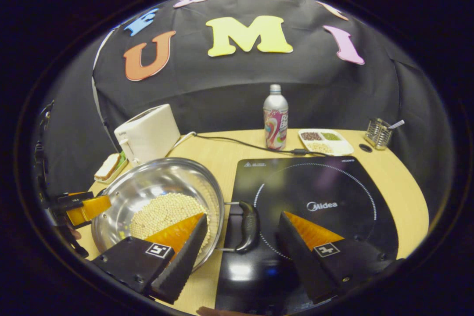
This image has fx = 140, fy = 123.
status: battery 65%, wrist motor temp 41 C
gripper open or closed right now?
Open
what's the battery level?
65%
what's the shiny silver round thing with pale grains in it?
It's a metal pan or pot with a black handle.
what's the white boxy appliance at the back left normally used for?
It looks like a toaster, which is used for toasting bread.
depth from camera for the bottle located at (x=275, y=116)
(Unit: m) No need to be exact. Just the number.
0.33
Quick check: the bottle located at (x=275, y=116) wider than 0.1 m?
No.
